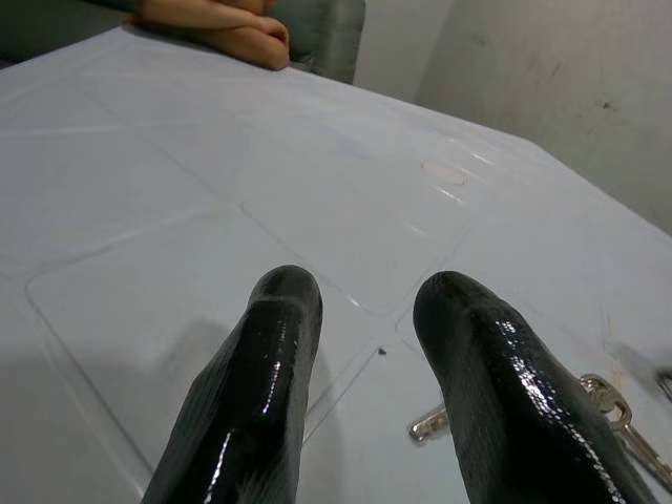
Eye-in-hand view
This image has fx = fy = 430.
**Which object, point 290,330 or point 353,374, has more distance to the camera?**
point 353,374

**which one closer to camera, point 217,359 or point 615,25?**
point 217,359

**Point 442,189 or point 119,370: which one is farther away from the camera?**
point 442,189

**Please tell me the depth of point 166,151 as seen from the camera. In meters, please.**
0.276

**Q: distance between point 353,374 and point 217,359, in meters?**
0.100

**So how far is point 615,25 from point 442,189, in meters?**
0.898

